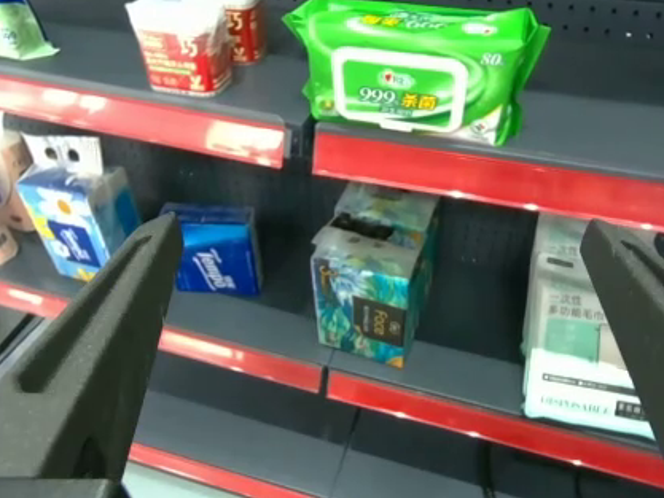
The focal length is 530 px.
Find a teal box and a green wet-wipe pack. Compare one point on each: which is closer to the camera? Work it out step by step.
Teal box: at (80, 204), depth: about 72.5 cm
Green wet-wipe pack: at (419, 67), depth: about 42.0 cm
Comparison: 42.0 < 72.5
Closer to the camera: green wet-wipe pack
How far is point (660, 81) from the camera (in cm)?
56.5
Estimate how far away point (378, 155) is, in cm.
47.8
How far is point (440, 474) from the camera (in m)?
0.979
